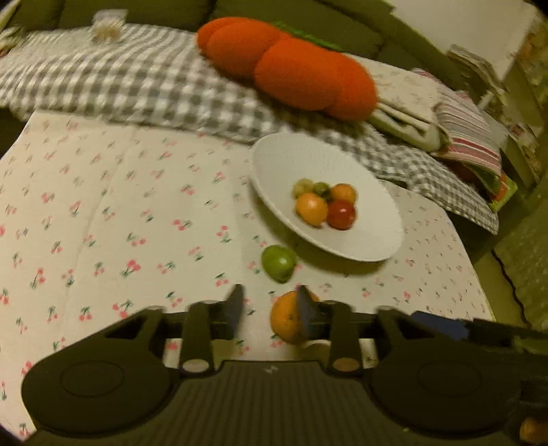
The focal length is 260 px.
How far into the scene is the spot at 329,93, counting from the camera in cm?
33.3
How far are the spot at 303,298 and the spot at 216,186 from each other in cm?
18.2
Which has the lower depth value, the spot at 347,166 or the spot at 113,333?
spot at 113,333
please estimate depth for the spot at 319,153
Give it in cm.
35.0
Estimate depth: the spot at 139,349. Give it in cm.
6.2
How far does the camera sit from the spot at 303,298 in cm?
12.8
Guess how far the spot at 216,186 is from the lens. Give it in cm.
27.1
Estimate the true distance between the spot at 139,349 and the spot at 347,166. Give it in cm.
35.6
